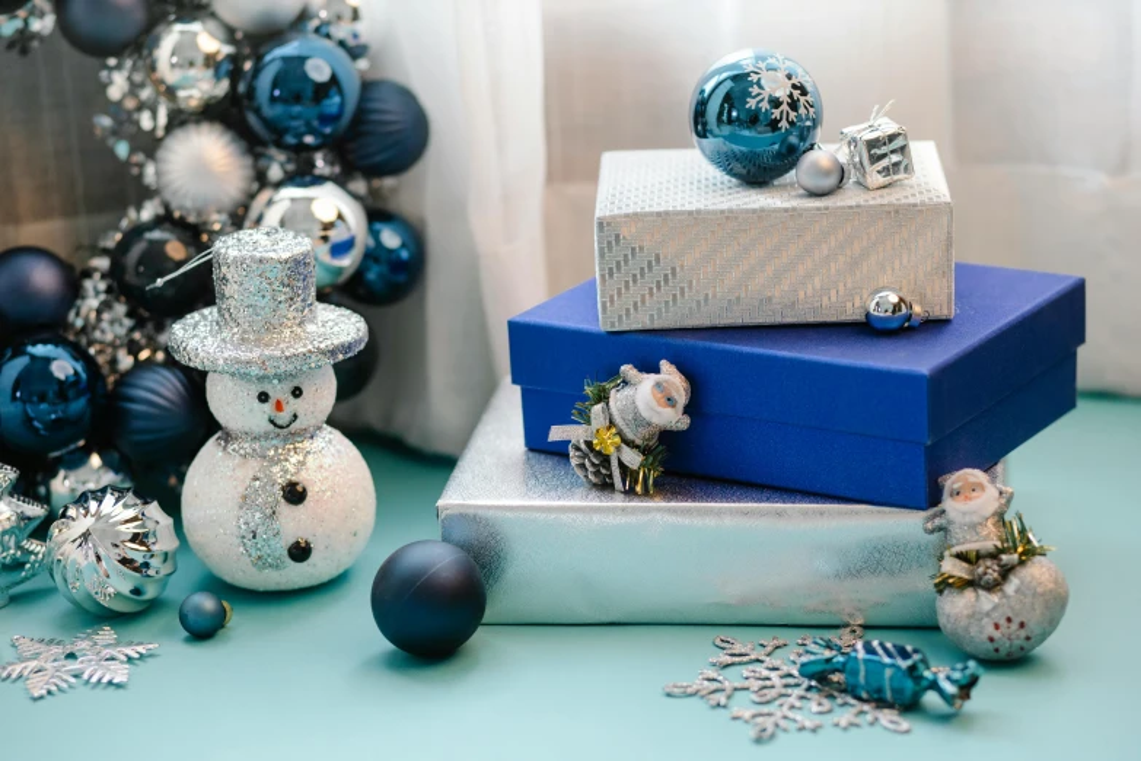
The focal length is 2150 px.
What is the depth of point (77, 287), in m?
1.248
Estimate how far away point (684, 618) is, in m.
1.104
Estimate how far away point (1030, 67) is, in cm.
134.3
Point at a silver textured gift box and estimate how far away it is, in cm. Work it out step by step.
Pixel: (673, 545)
Opposite edges: (437, 506), (927, 580)
Span in the image = √((927 − 437)² + (580 − 506)²) = 496 px
Physical span ≈ 25.2 cm
Depth = focal length × physical span ÷ span in the image = 2150 × 25.2 ÷ 496 = 109.2 cm
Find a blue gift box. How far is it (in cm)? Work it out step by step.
Pixel: (832, 387)
Opposite edges: (522, 391), (1073, 382)
Span in the image = √((1073 − 522)² + (391 − 382)²) = 551 px
Physical span ≈ 28.2 cm
Depth = focal length × physical span ÷ span in the image = 2150 × 28.2 ÷ 551 = 110.0 cm
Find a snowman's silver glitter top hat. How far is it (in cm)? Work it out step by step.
Pixel: (265, 312)
Opposite edges: (171, 325), (359, 315)
Span in the image = √((359 − 171)² + (325 − 315)²) = 188 px
Physical span ≈ 9.8 cm
Depth = focal length × physical span ÷ span in the image = 2150 × 9.8 ÷ 188 = 112.1 cm
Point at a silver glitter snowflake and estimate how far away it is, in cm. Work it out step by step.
Pixel: (784, 690)
Opposite edges: (668, 684), (910, 725)
Span in the image = √((910 − 668)² + (725 − 684)²) = 245 px
Physical span ≈ 11.7 cm
Depth = focal length × physical span ÷ span in the image = 2150 × 11.7 ÷ 245 = 102.7 cm
